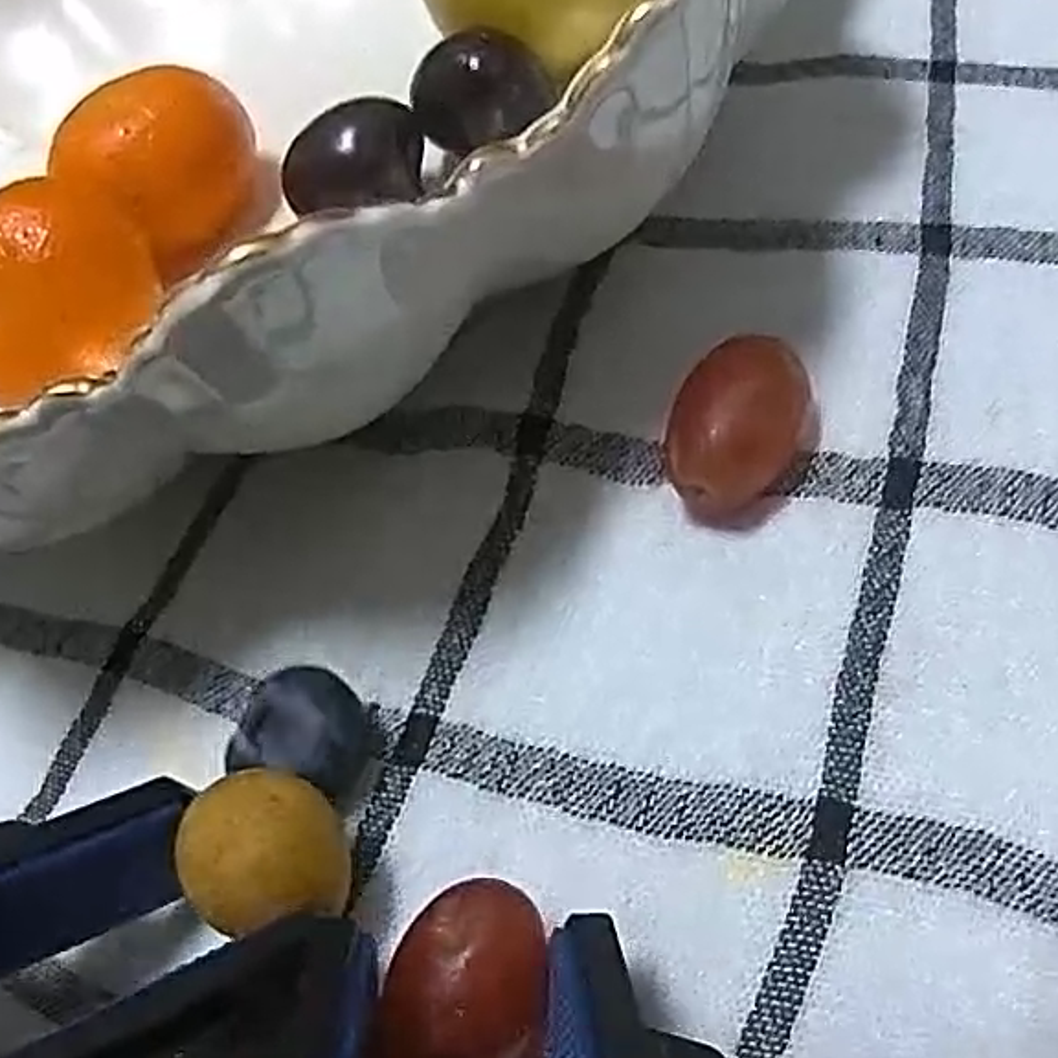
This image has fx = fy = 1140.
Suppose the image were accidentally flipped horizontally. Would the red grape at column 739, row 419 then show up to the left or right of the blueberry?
Left.
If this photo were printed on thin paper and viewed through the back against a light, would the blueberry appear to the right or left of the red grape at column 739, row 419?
Right.
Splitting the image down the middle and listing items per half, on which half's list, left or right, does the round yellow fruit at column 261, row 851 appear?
Left.
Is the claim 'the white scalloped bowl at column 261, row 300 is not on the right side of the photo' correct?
Yes.
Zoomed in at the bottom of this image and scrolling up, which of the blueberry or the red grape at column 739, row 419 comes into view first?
The blueberry.
